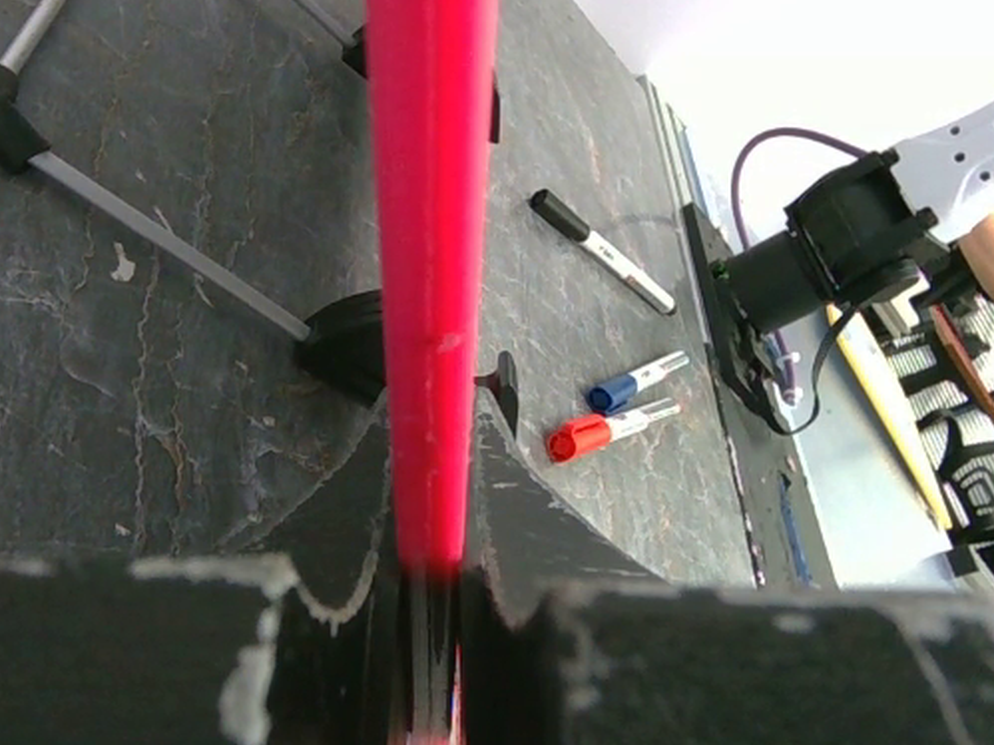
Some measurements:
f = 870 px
Q1. How far to the side of the end effector does the marker at (550, 210) lie in centimeters? Answer in a sentence.
A1. To be in line with the marker at (550, 210), the fingertips should slide 5.7 cm right.

Q2. depth from camera for the marker at (550, 210)
Give it in centimeters. Answer in a sentence.
A2. The distance from the camera to the marker at (550, 210) comes out to 44.2 cm.

